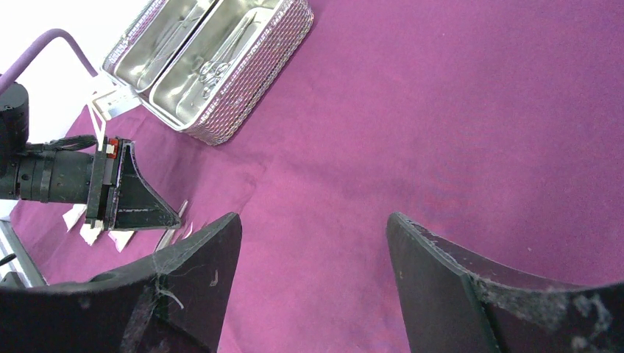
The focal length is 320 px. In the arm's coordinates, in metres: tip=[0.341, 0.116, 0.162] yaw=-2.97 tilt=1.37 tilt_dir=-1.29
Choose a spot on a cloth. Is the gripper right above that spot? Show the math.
Cloth: at (438, 114)
Going straight down, the gripper lands at: (393, 274)
Gap right in the image ≈ 0.061 m
Gap up in the image ≈ 0.147 m
Image right, in the arm's axes = (cos(yaw), sin(yaw)) = (cos(-2.97), sin(-2.97)) = (-0.985, -0.171)
Image up, in the arm's axes = (-sin(yaw), cos(yaw)) = (0.171, -0.985)
Move = gap right · image right + gap up · image up = 0.061 · (-0.985, -0.171) + 0.147 · (0.171, -0.985) = (-0.035, -0.155) m
Goal = tip + move = (0.341, 0.116) + (-0.035, -0.155) = (0.306, -0.039) m
Length of the move = √((-0.035)² + (-0.155)²) = 0.159 m
Lined up (within 0.02 m)? 0.159 ≥ 0.02, so no
